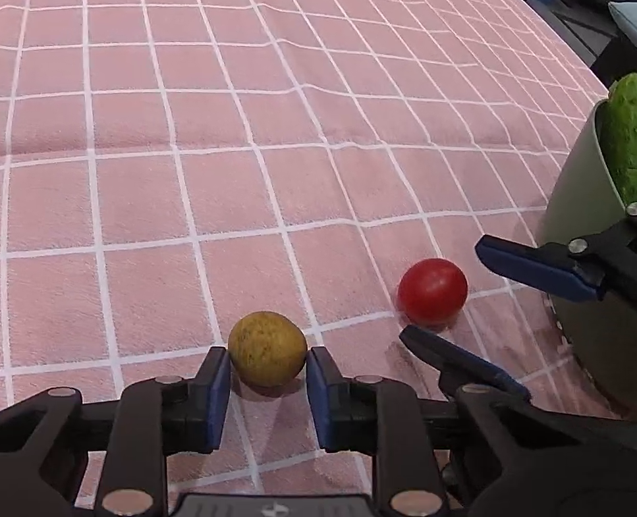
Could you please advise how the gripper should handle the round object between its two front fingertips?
Please close the fingertips slowly and evenly on both sides, using a light grip so it isn't squashed and doesn't roll away.
depth of the spot at (37, 136)
Reply in plain English.
Roughly 19.3 centimetres from the viewpoint.
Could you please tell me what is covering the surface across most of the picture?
A checked tablecloth.
Quick check: how far is the spot at (4, 105) from the small brownish-yellow round fruit near (267, 348)? Reply in plain English.
17.5 centimetres
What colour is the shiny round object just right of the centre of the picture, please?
The shiny round object is red.
What's the camera depth reading for the small brownish-yellow round fruit near (267, 348)? Reply in plain English.
Roughly 15.2 centimetres from the viewpoint.
The point near (633, 142) — depth? Reply in plain English.
It's roughly 21.5 centimetres from the lens.
